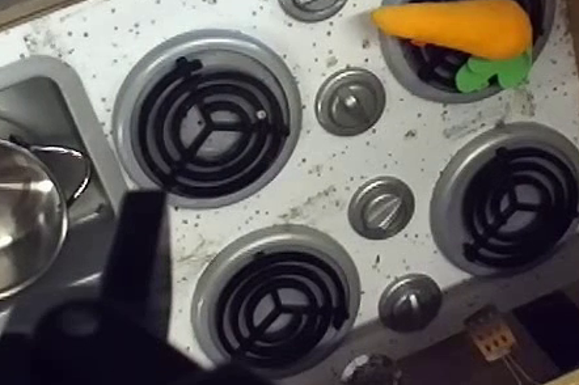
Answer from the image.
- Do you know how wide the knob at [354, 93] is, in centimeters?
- About 5.1 cm, judging by the image.
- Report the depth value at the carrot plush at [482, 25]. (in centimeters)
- Close to 65.0 cm.
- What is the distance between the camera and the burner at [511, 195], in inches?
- Depth: 29.0 in.
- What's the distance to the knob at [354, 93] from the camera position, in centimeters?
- The depth is 69.9 cm.
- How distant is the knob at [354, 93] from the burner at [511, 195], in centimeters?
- 15.1 cm or so.
